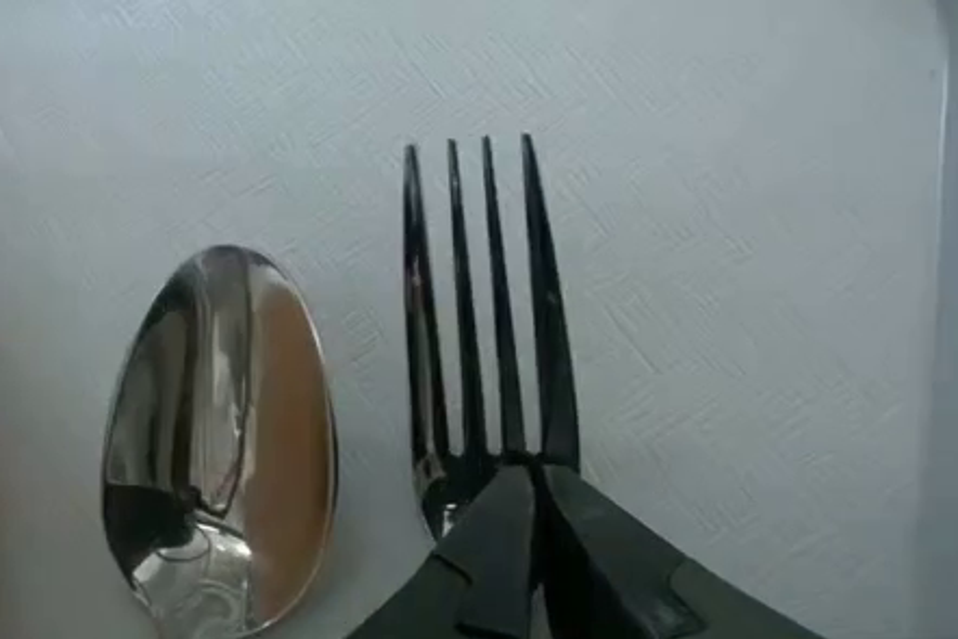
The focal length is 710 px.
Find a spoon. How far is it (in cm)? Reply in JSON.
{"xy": [217, 479], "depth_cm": 11.7}
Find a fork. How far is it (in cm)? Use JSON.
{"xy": [454, 475], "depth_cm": 12.4}
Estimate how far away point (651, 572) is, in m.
0.071
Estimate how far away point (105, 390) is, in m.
0.139
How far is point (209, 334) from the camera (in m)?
0.120
